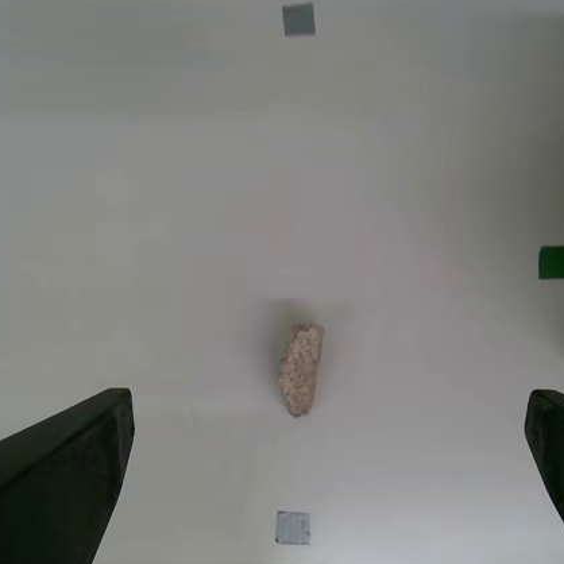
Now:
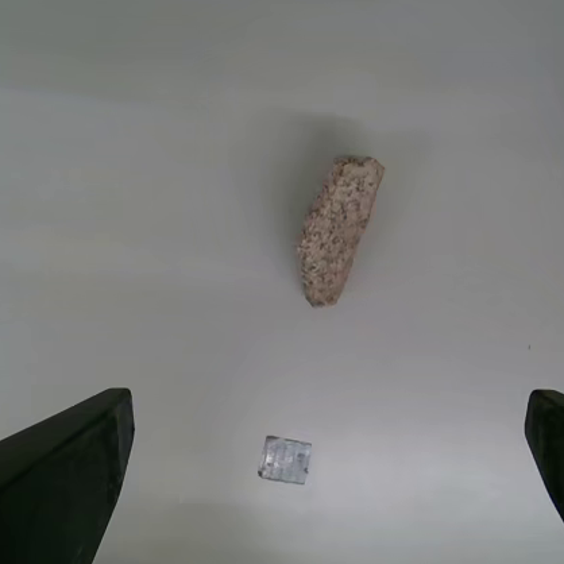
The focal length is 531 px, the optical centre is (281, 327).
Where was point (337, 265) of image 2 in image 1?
[304, 389]
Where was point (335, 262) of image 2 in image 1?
[302, 388]
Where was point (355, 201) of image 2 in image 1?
[307, 350]
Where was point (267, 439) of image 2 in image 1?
[278, 514]
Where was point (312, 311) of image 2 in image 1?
[293, 420]
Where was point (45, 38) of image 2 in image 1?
[112, 279]
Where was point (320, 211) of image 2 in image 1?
[286, 359]
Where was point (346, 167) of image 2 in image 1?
[298, 332]
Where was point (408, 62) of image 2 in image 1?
[329, 261]
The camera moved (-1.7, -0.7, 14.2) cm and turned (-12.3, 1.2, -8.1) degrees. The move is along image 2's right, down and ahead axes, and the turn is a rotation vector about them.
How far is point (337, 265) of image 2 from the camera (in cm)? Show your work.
Same point in image 1: (304, 389)
Lens distortion: small
Without the rotation = (304, 389) rotated by (12.3, -1.2, 8.1) degrees = (292, 277)
Parallax in x = 292 - 337 = -45 px
Pixels from centre = 292 - 281 = 11 px
Depth = (focal length * move right - pixels from centre * move ahead) / parallax = (531 * (-1.7) - 11 * 14.2) / (-45) = (-902.7 - 156.2) / (-45) = -1058.9 / (-45) = 23.5 cm
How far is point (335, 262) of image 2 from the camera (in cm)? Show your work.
Same point in image 1: (302, 388)
Lens distortion: small
Without the rotation = (302, 388) rotated by (12.3, -1.2, 8.1) degrees = (290, 275)
Parallax in x = 290 - 335 = -45 px
Pixels from centre = 290 - 281 = 9 px
Depth = (focal length * move right - pixels from centre * move ahead) / parallax = (531 * (-1.7) - 9 * 14.2) / (-45) = (-902.7 - 127.8) / (-45) = -1030.5 / (-45) = 22.9 cm
